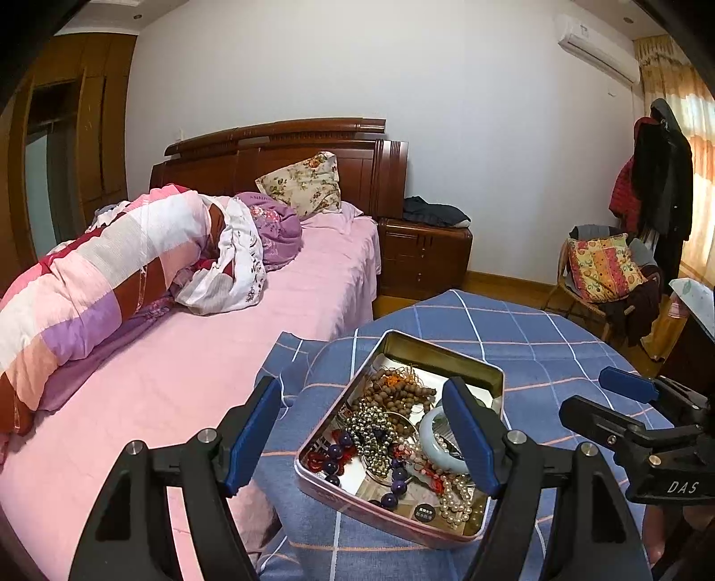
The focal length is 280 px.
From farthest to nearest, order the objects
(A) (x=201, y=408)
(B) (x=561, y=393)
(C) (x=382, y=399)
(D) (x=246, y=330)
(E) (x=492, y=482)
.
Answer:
(D) (x=246, y=330) > (A) (x=201, y=408) > (B) (x=561, y=393) > (C) (x=382, y=399) > (E) (x=492, y=482)

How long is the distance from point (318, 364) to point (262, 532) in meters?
0.25

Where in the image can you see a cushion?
(603, 268)

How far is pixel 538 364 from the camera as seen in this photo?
13.32 inches

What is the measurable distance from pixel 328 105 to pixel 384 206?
82.6cm

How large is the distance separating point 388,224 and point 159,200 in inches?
46.26

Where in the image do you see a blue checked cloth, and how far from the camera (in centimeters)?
(558, 330), 40.6 centimeters

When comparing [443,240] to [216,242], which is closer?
[216,242]

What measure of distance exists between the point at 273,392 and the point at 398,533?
15.7 centimetres

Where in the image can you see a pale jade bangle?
[431,435]

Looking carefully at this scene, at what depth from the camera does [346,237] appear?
1.23 m

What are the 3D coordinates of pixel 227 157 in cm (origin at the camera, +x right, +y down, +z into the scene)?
(-90.1, -103.3, 151.2)

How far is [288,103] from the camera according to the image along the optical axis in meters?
1.45

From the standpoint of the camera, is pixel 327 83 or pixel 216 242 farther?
pixel 327 83

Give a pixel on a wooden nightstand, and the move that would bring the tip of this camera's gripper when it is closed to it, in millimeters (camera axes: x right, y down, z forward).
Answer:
(424, 259), offset (367, -313, 1384)

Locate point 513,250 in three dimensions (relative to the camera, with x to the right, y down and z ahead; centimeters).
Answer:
(114.2, -42.9, 179.0)

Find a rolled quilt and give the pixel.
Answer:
(111,277)

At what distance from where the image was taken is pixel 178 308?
668mm

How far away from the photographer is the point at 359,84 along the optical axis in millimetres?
1352

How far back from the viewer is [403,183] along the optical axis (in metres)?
1.45

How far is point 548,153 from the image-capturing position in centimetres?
136.8

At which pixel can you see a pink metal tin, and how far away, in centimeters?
[313, 485], 16.5 centimeters

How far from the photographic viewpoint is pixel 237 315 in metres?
0.66
